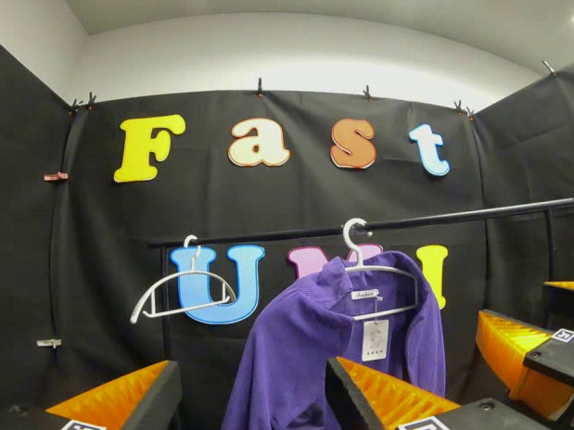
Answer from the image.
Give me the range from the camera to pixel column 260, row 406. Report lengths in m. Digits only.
0.384
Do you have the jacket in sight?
yes
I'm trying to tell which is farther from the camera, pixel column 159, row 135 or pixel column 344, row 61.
pixel column 344, row 61
